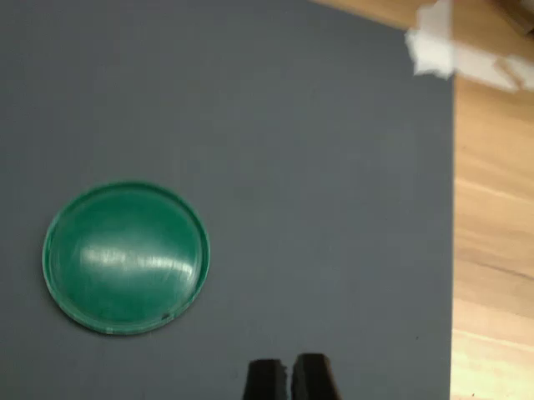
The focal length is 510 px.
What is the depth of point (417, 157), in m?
0.367
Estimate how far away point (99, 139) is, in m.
0.312
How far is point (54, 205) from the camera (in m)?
0.287
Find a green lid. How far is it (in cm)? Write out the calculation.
Location: (126, 256)
Endpoints: (42, 258), (209, 258)
Size in the image = 209 - 42 = 167 px
Physical size ≈ 8.7 cm
Depth = focal length × physical size / size in the image = 510 × 8.7 / 167 = 26.6 cm
